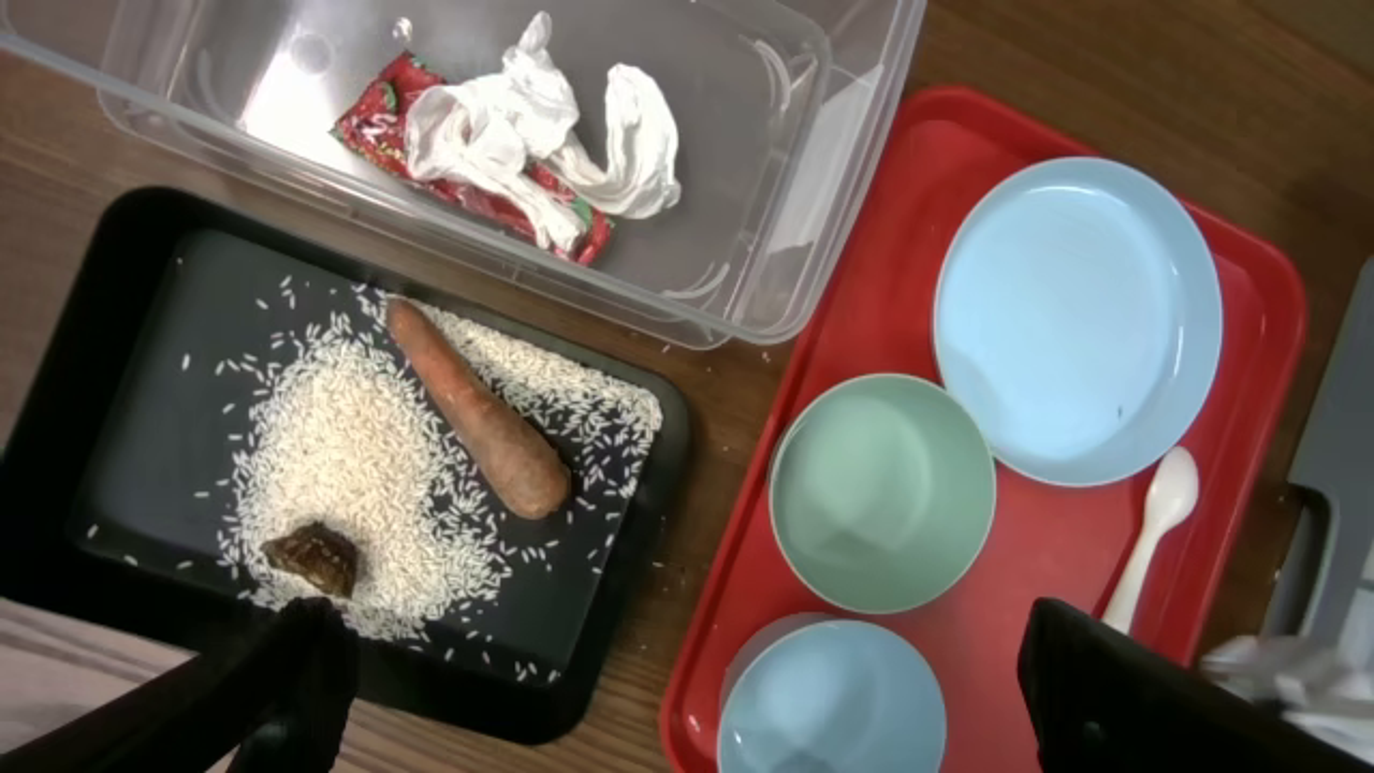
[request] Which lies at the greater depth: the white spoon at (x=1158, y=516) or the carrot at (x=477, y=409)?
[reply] white spoon
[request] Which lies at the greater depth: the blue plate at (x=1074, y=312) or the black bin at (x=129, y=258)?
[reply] blue plate
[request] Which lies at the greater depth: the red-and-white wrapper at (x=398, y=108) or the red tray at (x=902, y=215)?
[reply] red tray
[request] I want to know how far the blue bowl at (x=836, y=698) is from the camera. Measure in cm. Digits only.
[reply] 38.7
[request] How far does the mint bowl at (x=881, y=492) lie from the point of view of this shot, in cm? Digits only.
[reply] 38.8
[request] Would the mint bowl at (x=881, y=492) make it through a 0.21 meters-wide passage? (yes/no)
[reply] yes
